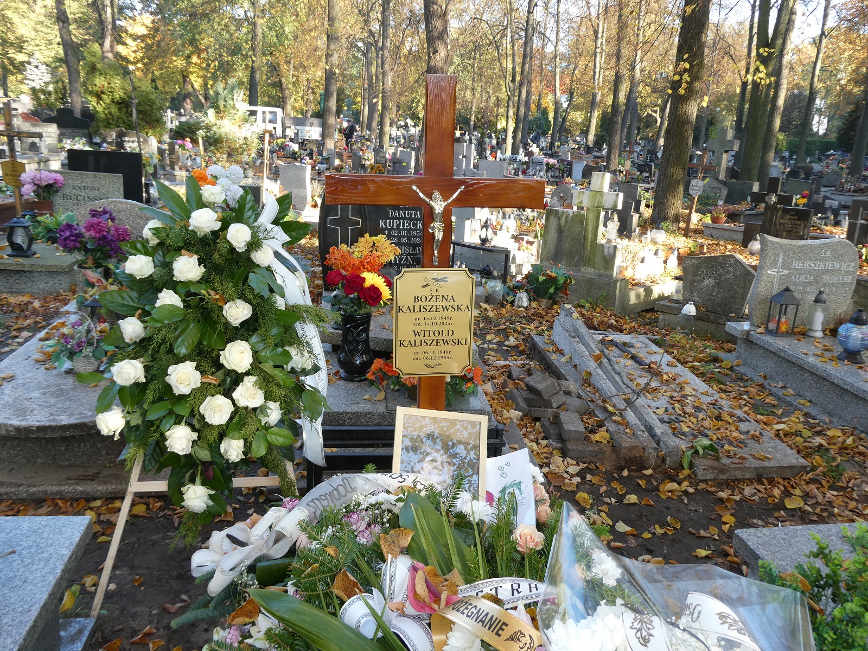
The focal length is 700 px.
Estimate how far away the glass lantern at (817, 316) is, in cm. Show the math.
Edges: (821, 289), (814, 336)
Physical size ≈ 30.0 cm
Size in pixels = √((821 − 814)² + (336 − 289)²) = 48 px
Depth = focal length × physical size ÷ size in pixels = 700 × 30.0 ÷ 48 = 437.5 cm
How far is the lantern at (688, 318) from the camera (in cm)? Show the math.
Edges: (692, 301), (686, 331)
Physical size ≈ 23.6 cm
Size in pixels = √((692 − 686)² + (331 − 301)²) = 31 px
Depth = focal length × physical size ÷ size in pixels = 700 × 23.6 ÷ 31 = 532.9 cm
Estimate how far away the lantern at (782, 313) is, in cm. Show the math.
Edges: (787, 286), (779, 335)
Physical size ≈ 30.0 cm
Size in pixels = √((787 − 779)² + (335 − 286)²) = 50 px
Depth = focal length × physical size ÷ size in pixels = 700 × 30.0 ÷ 50 = 420.0 cm
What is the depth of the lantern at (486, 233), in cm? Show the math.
Edges: (486, 217), (486, 245)
Physical size ≈ 27.4 cm
Size in pixels = 245 − 217 = 28 px
Depth = focal length × physical size ÷ size in pixels = 700 × 27.4 ÷ 28 = 685.0 cm
